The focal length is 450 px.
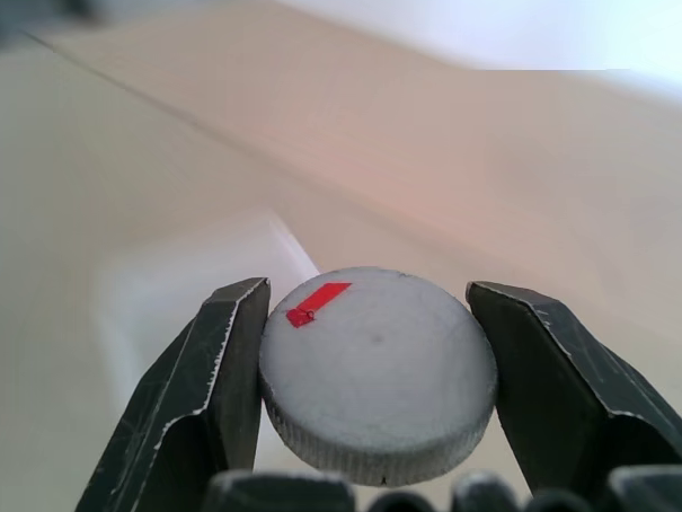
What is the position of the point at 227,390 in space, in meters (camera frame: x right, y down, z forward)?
(-0.017, 0.020, 0.065)

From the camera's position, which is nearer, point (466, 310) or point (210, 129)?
point (466, 310)

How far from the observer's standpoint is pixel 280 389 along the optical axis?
7.7cm

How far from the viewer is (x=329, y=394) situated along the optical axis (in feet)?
0.25

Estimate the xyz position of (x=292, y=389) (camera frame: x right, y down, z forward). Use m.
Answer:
(-0.008, 0.023, 0.077)

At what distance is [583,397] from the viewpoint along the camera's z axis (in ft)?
0.20

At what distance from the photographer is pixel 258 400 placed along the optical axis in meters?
0.08

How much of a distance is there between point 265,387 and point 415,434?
0.03 metres

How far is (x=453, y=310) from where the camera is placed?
9.3cm

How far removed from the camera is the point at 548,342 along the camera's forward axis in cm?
6.9

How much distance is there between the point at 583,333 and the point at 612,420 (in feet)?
0.05

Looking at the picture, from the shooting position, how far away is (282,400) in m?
0.08

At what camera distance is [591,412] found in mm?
61

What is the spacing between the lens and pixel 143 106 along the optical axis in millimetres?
424

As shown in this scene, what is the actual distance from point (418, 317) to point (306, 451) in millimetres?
34

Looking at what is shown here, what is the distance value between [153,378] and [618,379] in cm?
6.7

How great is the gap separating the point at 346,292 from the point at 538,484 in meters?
0.05

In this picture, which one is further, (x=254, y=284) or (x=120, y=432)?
(x=254, y=284)

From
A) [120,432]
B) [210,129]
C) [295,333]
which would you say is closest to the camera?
[120,432]

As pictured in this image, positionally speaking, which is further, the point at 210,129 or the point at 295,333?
the point at 210,129

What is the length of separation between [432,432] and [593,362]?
27 mm

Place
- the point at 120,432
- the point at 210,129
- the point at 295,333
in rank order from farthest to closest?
the point at 210,129 > the point at 295,333 > the point at 120,432

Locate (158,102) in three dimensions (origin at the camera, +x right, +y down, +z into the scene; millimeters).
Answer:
(-179, -151, 430)
